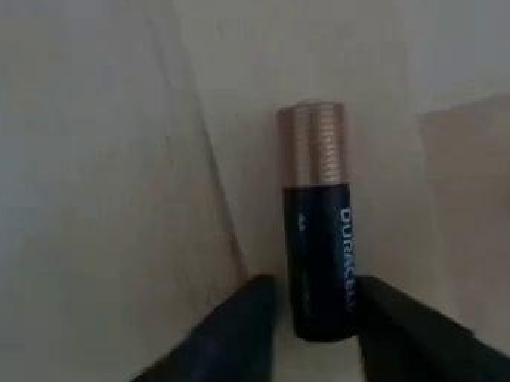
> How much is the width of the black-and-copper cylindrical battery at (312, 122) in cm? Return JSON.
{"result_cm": 1.3}
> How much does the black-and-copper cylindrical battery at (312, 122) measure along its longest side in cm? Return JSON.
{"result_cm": 4.5}
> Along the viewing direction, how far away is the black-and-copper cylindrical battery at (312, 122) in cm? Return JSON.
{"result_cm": 8.8}
